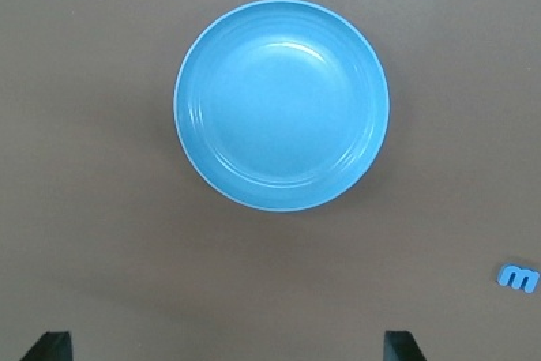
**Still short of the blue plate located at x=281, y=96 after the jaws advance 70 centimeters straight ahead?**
No

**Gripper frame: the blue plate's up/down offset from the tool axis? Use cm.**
Up 7.7 centimeters

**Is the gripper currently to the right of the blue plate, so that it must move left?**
No

